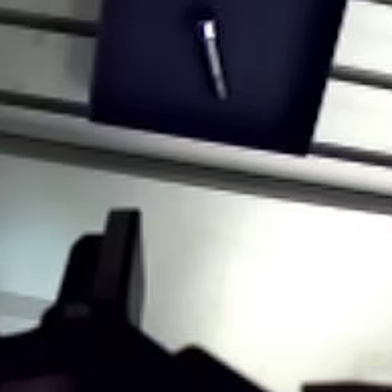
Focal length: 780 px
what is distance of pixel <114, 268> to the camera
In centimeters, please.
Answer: 14.0 cm.
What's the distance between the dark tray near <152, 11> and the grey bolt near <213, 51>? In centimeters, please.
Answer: 4.0 cm.
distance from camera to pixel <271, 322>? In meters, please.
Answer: 0.515 m.
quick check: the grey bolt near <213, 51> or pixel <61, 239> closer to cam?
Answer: The grey bolt near <213, 51>.
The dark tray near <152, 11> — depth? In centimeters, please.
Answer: 41.6 cm.
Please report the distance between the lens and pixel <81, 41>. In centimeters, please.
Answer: 43.1 cm.
